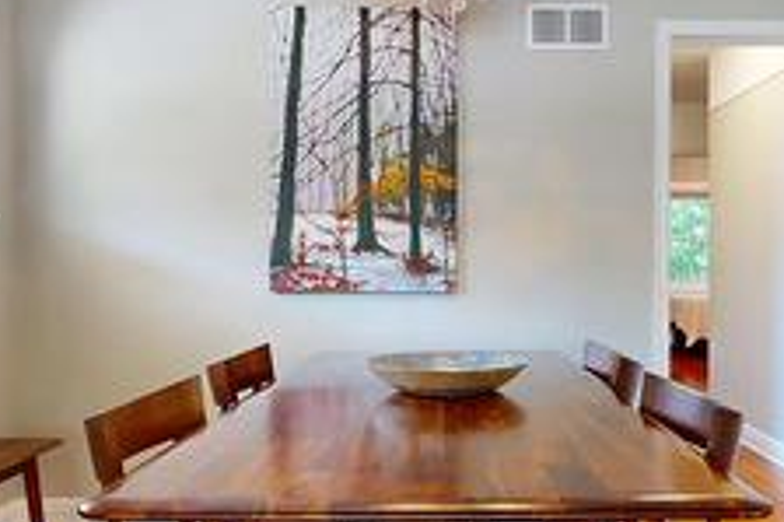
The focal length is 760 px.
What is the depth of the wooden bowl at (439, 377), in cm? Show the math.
Opposite edges: (370, 368), (526, 368)
True size ≈ 36.9 cm
Size in pixels = 526 - 370 = 156 px
Depth = focal length · true size / size in pixels = 760 · 36.9 / 156 = 179.8 cm
